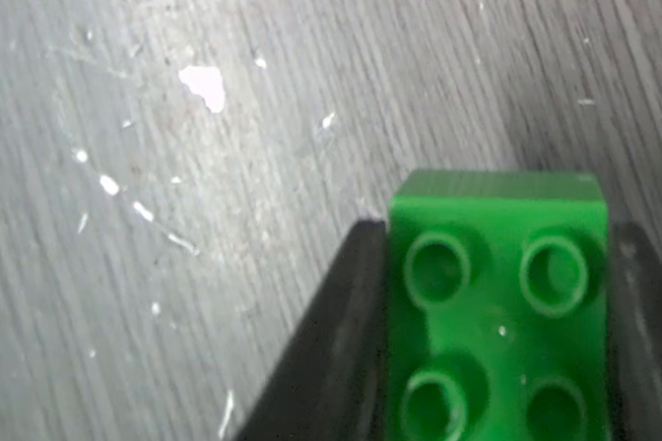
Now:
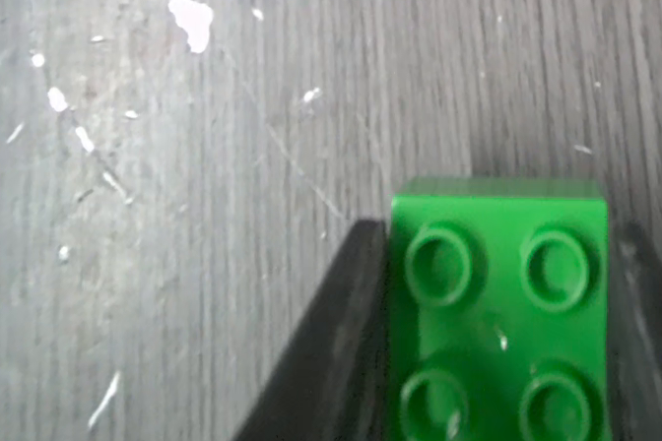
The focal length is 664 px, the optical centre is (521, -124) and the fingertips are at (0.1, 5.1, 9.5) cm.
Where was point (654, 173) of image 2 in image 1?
[656, 105]
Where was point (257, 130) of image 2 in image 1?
[289, 163]
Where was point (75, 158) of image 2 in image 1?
[140, 230]
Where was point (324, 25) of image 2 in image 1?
[323, 56]
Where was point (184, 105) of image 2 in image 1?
[220, 160]
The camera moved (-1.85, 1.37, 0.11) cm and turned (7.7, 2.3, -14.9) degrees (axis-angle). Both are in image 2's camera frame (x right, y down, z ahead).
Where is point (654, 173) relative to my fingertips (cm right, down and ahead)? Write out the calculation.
Match in image 1: (656, 105)
Lens distortion: small
With the camera's turn undone = (656, 105) rotated by (-7.7, -2.3, 14.9) degrees = (557, 234)
Parallax in x = 557 - 654 = -97 px
Pixels from centre = 557 - 521 = 36 px
Depth = (focal length · move right - pixels from centre · move ahead) / parallax = (664 · (-1.85) - 36 · 0.11) / (-97) = (-1228.4 - 3.96) / (-97) = -1232.36 / (-97) = 12.7 cm
Right of the camera ≈ 2.6 cm
Down from the camera ≈ 5.3 cm
Offset = (right, down, depth) - fingertips = (2.6, 5.3, 12.7) - (0.1, 5.1, 9.5) = (2.5, 0.2, 3.2) cm
Is that point where the fingertips would close? no
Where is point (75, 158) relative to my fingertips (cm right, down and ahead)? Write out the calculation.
Match in image 1: (140, 230)
Lens distortion: small, but non-square pixels can throw off triangulation
Estimated depth ≈ 12.8 cm
Right of the camera ≈ -8.6 cm
Down from the camera ≈ 5.1 cm
Offset = (right, down, depth) - fingertips = (-8.6, 5.1, 12.8) - (0.1, 5.1, 9.5) = (-8.7, 0.0, 3.3) cm
Is that point where the fingertips would close? no
